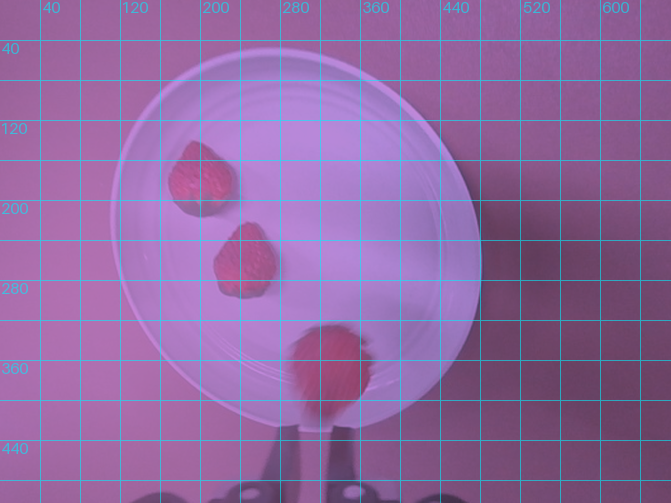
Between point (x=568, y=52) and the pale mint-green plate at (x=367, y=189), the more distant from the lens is the pale mint-green plate at (x=367, y=189).
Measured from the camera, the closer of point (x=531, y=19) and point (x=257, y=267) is point (x=531, y=19).
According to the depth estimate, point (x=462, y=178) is 23.7 centimetres from the camera.
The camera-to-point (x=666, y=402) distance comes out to 23.7 centimetres.
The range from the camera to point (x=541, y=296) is 24.1 centimetres.
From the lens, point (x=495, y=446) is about 27.0 centimetres away.
